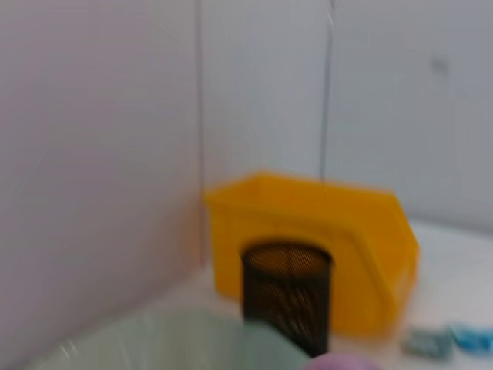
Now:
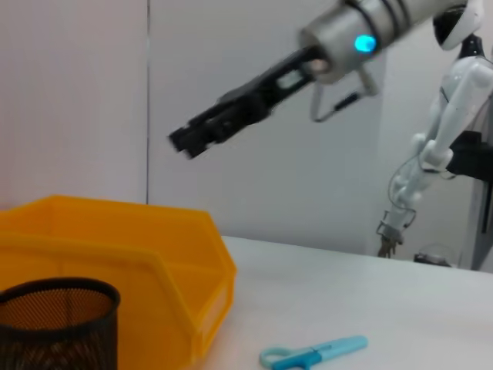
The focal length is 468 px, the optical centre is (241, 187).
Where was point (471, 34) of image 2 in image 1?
out of view
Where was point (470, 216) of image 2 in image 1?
out of view
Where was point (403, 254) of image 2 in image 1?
out of view
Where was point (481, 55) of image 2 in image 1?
out of view
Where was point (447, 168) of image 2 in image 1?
out of view
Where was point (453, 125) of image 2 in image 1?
out of view
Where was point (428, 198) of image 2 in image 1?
out of view
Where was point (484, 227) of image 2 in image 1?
out of view
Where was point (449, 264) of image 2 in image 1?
out of view
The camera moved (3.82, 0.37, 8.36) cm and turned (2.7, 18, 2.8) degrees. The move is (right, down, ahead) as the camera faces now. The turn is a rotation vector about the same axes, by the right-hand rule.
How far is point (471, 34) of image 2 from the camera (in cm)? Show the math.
In image 1: out of view, so can't triangulate
Estimated depth ≈ 185.2 cm
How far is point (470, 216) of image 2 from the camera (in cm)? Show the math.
In image 1: out of view, so can't triangulate
Estimated depth ≈ 200.9 cm
